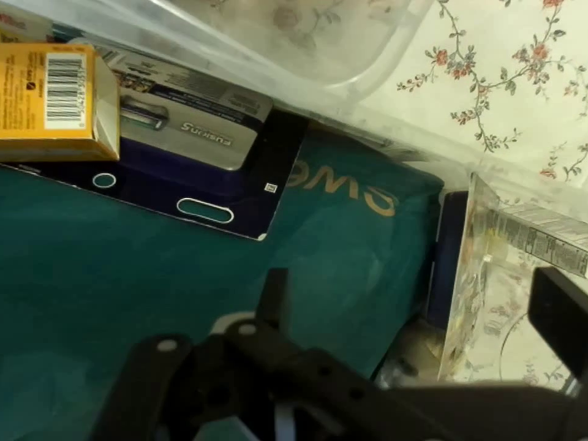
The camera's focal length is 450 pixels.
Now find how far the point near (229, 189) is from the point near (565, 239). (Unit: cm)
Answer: ~24.0 cm
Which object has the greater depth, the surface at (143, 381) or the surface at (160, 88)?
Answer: It would be the surface at (160, 88).
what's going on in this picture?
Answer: a dark gripper is reaching over a teal bag, with a yellow box and some dark blue packaging around it and a floral-patterned surface beneath a clear plastic bin.
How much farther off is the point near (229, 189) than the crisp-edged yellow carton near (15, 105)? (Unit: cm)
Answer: The gap is 4.9 cm.
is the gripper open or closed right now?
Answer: it's open, with a wide gap between its fingers.
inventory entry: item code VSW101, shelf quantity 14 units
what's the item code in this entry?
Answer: VSW101
